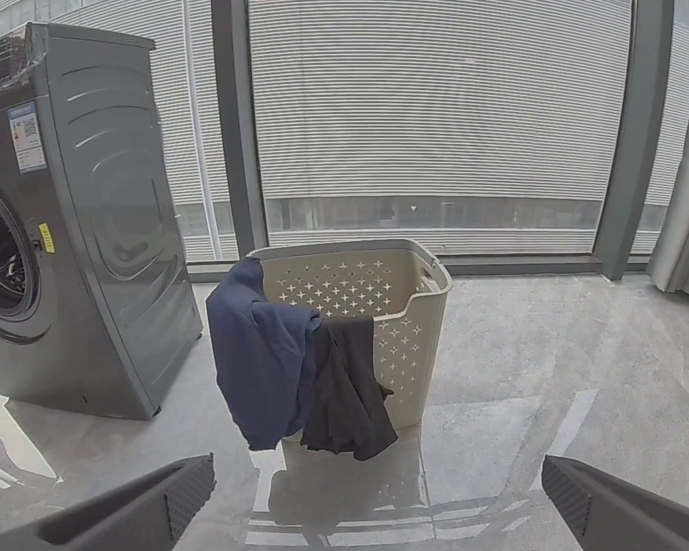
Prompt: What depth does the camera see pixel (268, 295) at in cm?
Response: ~78.7 centimetres

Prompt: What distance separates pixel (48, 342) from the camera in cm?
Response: ~64.0 centimetres

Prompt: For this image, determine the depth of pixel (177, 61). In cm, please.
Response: ~105.5 centimetres

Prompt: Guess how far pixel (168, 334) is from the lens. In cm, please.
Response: ~86.1 centimetres

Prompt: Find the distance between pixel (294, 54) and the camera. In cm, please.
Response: ~107.1 centimetres

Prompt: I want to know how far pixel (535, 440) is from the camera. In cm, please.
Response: ~66.7 centimetres

